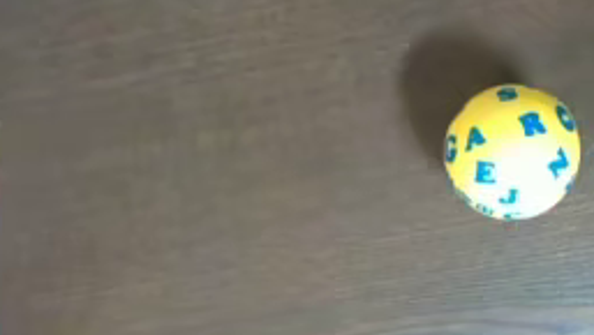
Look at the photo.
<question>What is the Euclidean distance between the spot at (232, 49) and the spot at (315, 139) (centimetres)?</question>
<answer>6.6 cm</answer>
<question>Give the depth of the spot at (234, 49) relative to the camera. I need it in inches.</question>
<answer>16.1 in</answer>
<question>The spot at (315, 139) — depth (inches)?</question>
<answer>16.0 in</answer>
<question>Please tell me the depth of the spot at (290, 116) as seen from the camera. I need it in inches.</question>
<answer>16.0 in</answer>
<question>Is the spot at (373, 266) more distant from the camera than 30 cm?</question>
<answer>yes</answer>
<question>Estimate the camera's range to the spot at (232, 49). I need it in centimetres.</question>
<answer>41.0 cm</answer>
